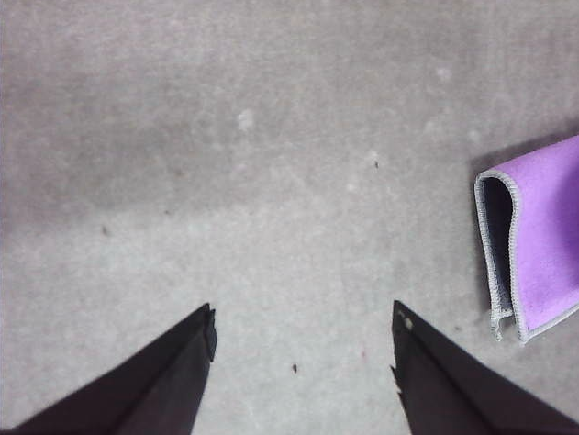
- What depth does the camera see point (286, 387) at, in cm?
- It's 23.9 centimeters away.
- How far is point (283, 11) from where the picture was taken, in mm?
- Point (283, 11) sits about 221 millimeters away.
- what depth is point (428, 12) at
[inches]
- Roughly 9.8 inches from the viewpoint.
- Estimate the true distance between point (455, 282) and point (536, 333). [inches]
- Around 2.8 inches, point to point.
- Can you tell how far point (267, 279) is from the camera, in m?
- About 0.230 meters from the camera.
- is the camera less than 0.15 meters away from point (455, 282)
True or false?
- false
